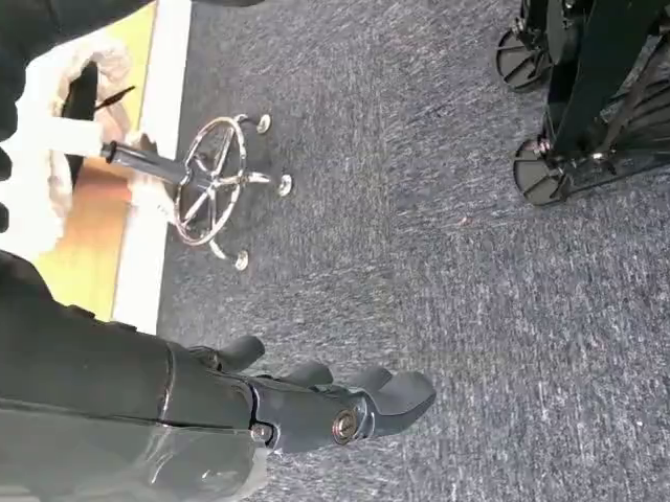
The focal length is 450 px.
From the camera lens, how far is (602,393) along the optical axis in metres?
0.580

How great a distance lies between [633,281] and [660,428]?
6.80 inches

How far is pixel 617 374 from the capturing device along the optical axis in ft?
1.876

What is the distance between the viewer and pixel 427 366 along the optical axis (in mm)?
757

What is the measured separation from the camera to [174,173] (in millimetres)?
1157

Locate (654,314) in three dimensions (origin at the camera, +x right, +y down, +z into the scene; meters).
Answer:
(0.384, 0.076, 0.556)

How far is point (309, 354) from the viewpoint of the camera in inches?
37.48

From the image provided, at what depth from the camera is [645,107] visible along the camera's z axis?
0.586m

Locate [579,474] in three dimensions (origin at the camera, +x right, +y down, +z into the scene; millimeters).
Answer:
(309, 284, 581)

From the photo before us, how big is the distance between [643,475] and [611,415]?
68mm

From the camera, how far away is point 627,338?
0.572m

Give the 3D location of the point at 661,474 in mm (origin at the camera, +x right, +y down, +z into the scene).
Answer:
(371, 255, 526)

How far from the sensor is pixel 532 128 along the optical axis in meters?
0.708

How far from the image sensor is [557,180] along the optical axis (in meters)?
0.660
